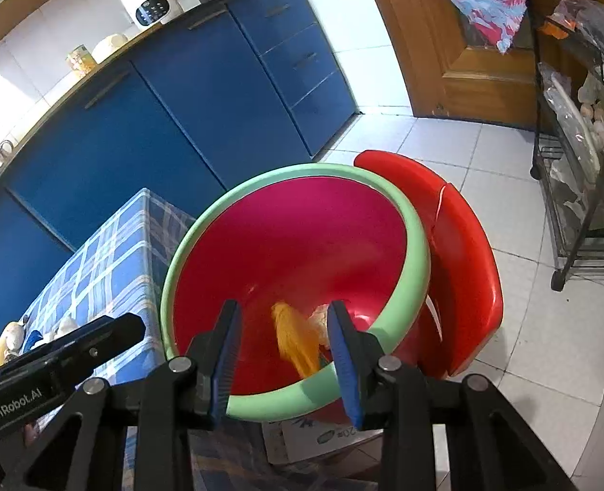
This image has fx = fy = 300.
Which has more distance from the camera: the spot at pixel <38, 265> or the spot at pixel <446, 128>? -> the spot at pixel <446, 128>
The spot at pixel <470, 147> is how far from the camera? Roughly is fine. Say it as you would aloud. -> nine hundred fourteen millimetres
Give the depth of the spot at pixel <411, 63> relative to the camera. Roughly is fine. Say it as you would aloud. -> nine hundred twenty millimetres
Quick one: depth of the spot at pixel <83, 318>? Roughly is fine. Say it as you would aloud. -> two hundred eighty-three millimetres
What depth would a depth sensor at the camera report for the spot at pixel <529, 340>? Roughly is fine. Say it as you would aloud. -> five hundred two millimetres
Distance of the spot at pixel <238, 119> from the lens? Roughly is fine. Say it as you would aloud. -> eight hundred ninety millimetres
